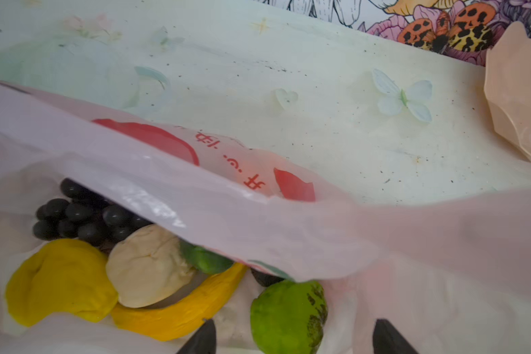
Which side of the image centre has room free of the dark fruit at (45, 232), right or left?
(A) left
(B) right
(B) right
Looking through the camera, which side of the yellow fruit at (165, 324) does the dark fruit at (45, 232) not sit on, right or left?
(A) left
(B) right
(B) right
